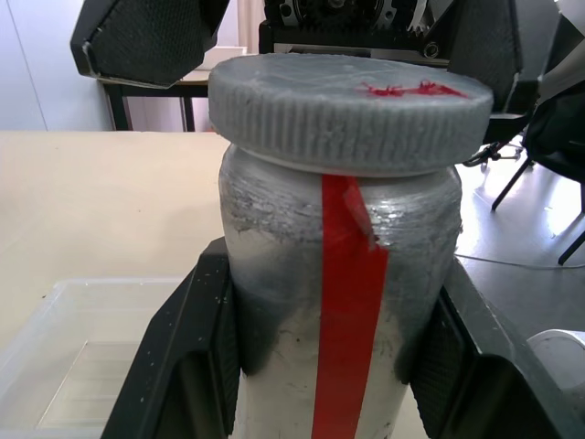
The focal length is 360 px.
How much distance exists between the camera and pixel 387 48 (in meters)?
0.119

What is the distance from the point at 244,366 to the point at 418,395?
1.48 inches

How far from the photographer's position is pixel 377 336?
64mm

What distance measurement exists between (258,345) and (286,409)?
0.055 ft

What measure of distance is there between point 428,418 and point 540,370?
0.081 feet

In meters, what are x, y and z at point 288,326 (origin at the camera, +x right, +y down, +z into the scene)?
(-0.001, 0.019, 0.064)

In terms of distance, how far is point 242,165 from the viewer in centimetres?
6.1

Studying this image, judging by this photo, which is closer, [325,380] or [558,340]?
[325,380]

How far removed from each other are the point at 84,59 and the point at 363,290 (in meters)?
0.063

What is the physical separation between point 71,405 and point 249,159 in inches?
8.66

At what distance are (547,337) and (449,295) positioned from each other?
371 millimetres

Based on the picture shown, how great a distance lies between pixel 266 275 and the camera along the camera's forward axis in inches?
2.42

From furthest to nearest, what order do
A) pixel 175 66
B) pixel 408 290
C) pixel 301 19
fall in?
pixel 301 19 > pixel 175 66 > pixel 408 290

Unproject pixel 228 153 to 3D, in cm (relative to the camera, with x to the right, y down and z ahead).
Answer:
(-1.1, -1.2, 6.6)

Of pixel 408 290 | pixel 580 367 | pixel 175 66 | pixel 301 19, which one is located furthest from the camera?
pixel 580 367

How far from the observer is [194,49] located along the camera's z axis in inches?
3.58

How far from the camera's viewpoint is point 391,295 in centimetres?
6.0

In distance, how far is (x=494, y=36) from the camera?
0.225 feet

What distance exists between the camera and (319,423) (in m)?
0.076

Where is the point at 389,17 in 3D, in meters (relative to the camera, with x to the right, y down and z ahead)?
(0.032, -0.066, 0.117)

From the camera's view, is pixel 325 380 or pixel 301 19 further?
pixel 301 19

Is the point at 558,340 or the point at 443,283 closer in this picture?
the point at 443,283

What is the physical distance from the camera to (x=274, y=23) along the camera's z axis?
12.4 centimetres
